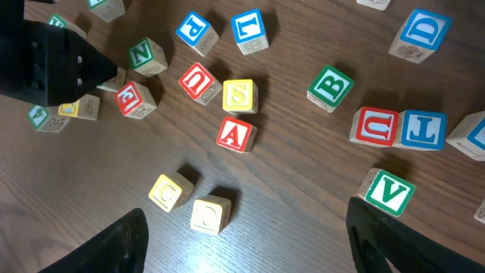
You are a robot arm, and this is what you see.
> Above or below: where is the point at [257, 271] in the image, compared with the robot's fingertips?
In the image, the point at [257, 271] is below the robot's fingertips.
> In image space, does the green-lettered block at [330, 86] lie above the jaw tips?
Yes.
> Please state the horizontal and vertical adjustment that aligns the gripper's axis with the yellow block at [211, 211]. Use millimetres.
Move 29 millimetres to the left and 96 millimetres down.
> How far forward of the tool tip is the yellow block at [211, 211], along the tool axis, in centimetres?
Looks like 11.5 centimetres.
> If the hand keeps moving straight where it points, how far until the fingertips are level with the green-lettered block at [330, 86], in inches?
About 5.8 inches.
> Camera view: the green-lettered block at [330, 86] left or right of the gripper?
The answer is right.
